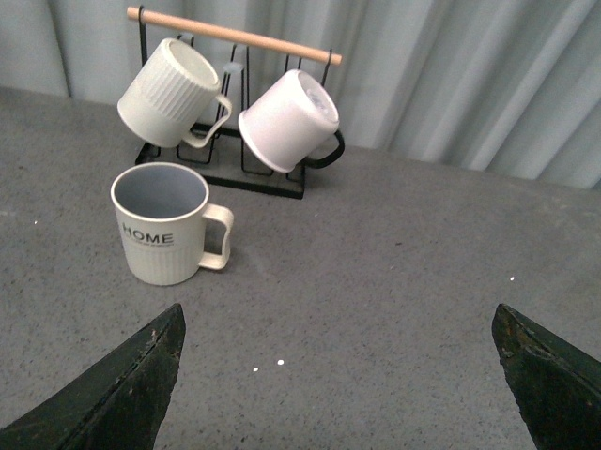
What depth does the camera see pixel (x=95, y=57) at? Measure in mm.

556 mm

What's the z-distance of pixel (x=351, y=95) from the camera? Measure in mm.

639 mm

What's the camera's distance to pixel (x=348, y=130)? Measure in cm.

67.7 cm

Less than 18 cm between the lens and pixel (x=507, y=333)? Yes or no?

yes

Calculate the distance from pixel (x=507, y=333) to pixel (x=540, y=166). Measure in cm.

73.7 cm

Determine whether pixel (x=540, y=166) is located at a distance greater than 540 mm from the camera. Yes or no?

yes

